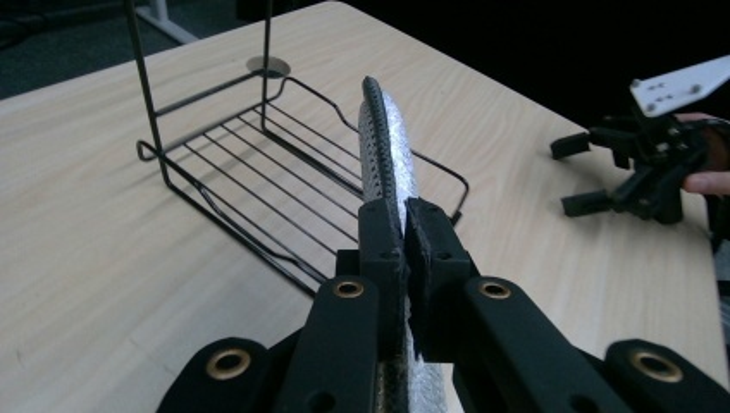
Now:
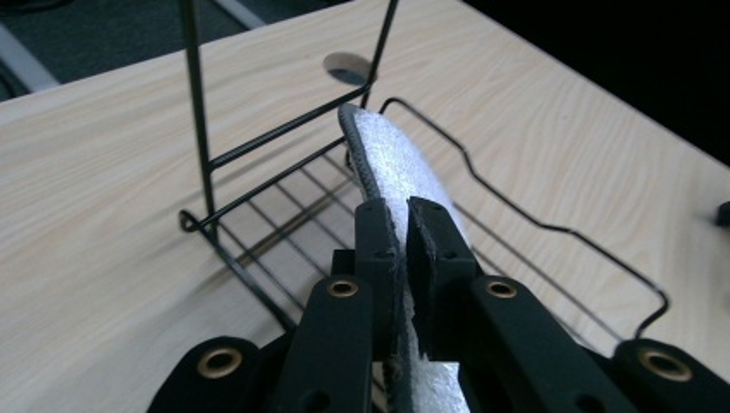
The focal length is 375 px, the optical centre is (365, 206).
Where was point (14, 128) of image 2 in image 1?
[12, 116]
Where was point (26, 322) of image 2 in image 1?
[41, 227]
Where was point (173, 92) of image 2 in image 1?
[128, 88]
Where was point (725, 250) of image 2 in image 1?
[557, 174]
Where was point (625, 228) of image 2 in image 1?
[480, 163]
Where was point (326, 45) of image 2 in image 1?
[248, 51]
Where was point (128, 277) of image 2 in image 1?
[106, 202]
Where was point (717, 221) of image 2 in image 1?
[553, 156]
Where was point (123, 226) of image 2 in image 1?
[99, 173]
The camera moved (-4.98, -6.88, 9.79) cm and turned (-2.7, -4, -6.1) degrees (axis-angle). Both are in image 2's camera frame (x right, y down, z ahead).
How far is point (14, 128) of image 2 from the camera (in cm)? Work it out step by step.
Match in image 1: (12, 116)
Lens distortion: small
With the camera's turn undone = (12, 116) rotated by (2.7, 4, 6.1) degrees = (66, 69)
Shift in y = 69 - 128 = -59 px
Pixels from centre = 69 - 206 = -137 px
Depth = (focal length * move down - pixels from centre * move ahead) / shift = (375 * (-6.88) - (-137) * 9.79) / (-59) = (-2580 - (-1341.23)) / (-59) = -1238.77 / (-59) = 21.0 cm
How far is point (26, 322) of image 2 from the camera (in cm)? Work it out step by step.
Match in image 1: (41, 227)
Lens distortion: small
With the camera's turn undone = (41, 227) rotated by (2.7, 4, 6.1) degrees = (85, 177)
Shift in y = 177 - 322 = -145 px
Pixels from centre = 177 - 206 = -29 px
Depth = (focal length * move down - pixels from centre * move ahead) / shift = (375 * (-6.88) - (-29) * 9.79) / (-145) = (-2580 - (-283.91)) / (-145) = -2296.09 / (-145) = 15.8 cm
